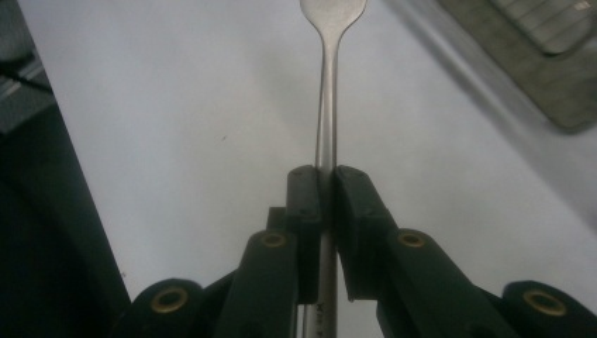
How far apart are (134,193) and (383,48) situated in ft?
0.615

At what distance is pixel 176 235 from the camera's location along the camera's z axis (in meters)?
0.191

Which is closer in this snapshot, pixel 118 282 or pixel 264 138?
pixel 264 138

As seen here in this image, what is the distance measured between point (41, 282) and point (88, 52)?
18.4cm

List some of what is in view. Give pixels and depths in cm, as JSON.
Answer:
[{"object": "metal fork", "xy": [324, 111], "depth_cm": 9.1}]

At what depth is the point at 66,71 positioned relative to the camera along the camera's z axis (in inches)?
9.37

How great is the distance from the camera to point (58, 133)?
28.3 centimetres

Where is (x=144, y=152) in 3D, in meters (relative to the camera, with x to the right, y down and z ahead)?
(-0.105, -0.011, 0.209)

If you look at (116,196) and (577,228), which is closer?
(577,228)

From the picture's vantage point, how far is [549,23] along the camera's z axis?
0.130 m

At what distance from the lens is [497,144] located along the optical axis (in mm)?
167

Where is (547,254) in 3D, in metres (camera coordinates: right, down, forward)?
(0.125, 0.043, 0.152)

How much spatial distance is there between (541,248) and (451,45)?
0.122 meters

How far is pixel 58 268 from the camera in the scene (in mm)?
243

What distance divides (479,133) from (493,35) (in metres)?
0.052

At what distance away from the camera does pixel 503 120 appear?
16.9 cm

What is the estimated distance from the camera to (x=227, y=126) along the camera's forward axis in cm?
20.1

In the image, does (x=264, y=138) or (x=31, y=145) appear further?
(x=31, y=145)
